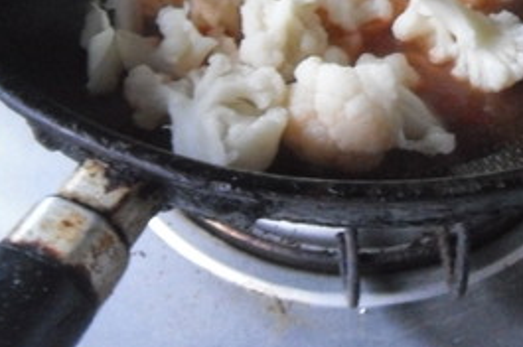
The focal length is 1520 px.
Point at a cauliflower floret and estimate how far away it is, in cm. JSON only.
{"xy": [360, 113], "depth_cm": 50.7}
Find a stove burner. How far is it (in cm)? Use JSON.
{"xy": [360, 253], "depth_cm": 53.4}
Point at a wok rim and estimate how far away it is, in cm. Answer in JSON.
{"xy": [356, 192], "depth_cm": 43.0}
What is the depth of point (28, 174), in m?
0.575
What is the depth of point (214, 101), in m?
0.507
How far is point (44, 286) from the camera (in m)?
0.421
